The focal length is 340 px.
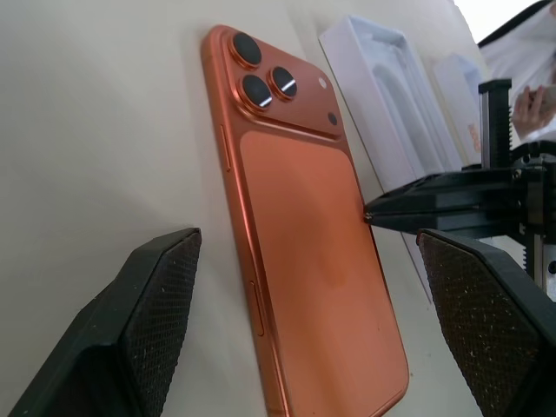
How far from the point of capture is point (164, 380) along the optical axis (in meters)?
0.07

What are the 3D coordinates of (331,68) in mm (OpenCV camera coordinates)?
(33, -88, 212)

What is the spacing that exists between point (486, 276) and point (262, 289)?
0.06 m

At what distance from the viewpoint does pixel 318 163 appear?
15.0cm

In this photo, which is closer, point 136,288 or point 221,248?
point 136,288

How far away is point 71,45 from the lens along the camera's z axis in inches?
3.78

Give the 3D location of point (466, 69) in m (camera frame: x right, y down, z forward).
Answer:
(0.212, -0.158, 0.381)

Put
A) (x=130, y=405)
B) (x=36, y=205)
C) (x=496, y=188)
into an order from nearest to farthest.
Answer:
(x=130, y=405) → (x=36, y=205) → (x=496, y=188)

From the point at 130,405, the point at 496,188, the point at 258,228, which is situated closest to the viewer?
the point at 130,405

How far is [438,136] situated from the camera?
0.26 metres

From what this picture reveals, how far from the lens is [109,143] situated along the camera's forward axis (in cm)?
9.5

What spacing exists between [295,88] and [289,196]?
0.05 meters

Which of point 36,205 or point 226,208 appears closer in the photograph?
point 36,205

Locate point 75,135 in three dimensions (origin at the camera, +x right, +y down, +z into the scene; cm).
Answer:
(-5.4, -2.0, 9.0)

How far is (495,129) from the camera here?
17.9 cm

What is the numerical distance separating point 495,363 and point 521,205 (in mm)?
131

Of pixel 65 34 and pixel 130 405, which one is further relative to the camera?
pixel 65 34

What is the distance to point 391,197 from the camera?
15.8 cm

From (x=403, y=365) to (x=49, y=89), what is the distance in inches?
6.50

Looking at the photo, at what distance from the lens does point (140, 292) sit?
0.06 m

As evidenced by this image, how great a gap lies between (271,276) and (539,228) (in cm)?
13.2

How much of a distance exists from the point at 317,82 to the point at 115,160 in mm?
110

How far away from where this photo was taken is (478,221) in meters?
0.16
